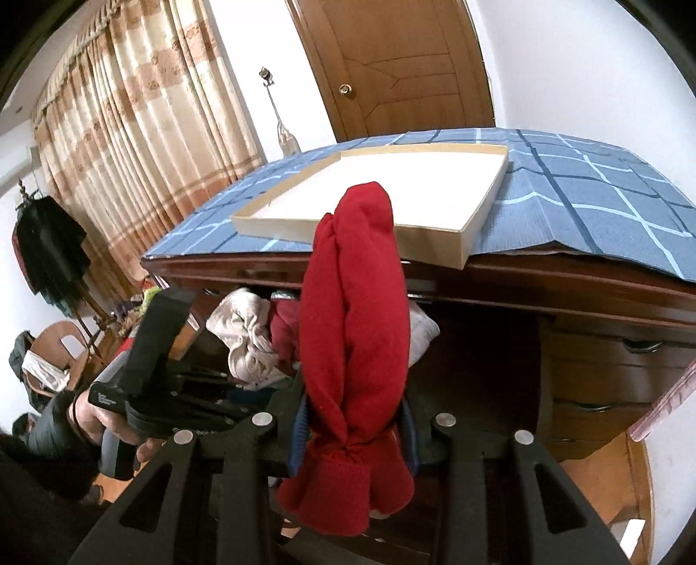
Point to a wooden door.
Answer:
[399, 65]

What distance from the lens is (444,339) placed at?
12.08 inches

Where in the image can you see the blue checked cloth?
[587, 191]

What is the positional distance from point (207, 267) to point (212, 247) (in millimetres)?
30

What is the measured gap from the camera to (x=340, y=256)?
0.101 meters

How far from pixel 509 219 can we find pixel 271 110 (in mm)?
1484

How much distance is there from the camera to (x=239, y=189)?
59.3 centimetres

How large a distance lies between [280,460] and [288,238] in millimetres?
235

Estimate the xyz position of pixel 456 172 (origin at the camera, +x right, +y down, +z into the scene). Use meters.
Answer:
(0.129, -0.156, 0.285)

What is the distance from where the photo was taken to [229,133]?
3.663ft

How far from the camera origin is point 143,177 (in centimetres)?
126.6

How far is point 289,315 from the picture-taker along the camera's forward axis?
13.81 inches

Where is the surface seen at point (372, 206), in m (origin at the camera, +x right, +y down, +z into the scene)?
(0.009, -0.039, 0.107)

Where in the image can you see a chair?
(56, 348)

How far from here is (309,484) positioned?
8.1cm

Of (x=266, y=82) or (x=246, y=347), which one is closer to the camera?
(x=246, y=347)

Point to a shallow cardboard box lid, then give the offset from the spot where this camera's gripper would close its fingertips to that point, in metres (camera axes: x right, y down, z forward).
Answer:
(435, 243), offset (0.054, -0.074, 0.039)

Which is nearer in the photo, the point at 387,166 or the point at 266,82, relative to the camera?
the point at 387,166

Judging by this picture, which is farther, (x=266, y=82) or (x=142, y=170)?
(x=142, y=170)

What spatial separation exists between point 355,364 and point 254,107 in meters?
1.607

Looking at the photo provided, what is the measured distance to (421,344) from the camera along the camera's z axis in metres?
0.289
